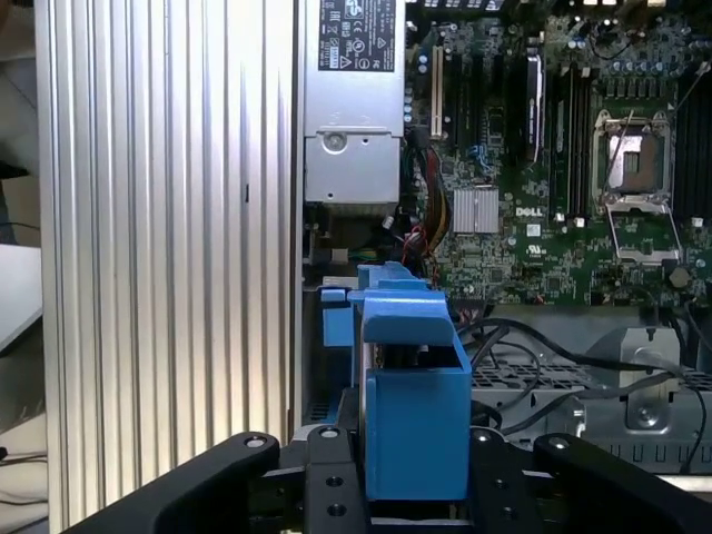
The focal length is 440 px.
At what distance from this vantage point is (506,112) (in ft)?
1.402

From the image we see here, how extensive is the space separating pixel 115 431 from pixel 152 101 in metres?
0.343

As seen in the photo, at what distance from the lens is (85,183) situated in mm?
449

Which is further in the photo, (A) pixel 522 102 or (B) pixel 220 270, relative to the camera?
(B) pixel 220 270

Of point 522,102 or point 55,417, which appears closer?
point 522,102

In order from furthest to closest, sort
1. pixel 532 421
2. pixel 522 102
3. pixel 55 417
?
pixel 55 417 > pixel 522 102 > pixel 532 421

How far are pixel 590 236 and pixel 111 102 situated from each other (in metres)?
0.502

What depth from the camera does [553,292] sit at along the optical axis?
1.442 ft

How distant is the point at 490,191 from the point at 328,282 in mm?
211

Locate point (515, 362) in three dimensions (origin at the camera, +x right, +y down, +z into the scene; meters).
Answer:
(0.163, 0.091, 0.447)

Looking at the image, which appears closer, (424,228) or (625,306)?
(424,228)

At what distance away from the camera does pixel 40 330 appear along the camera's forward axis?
51.4cm

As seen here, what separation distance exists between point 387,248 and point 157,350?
0.263 meters

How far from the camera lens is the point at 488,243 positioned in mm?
435

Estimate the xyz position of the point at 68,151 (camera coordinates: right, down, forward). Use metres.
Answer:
(-0.294, -0.124, 0.447)

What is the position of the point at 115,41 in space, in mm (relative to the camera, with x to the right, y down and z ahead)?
(-244, -235, 442)

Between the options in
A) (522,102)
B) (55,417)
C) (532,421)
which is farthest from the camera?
(55,417)

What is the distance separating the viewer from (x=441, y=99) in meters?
0.421

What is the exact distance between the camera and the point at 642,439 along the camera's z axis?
36.1 cm

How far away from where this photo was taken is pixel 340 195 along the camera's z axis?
0.952 ft

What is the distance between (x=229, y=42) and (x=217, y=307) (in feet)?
0.890

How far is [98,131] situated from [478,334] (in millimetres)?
439

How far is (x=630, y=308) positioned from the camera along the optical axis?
448 millimetres
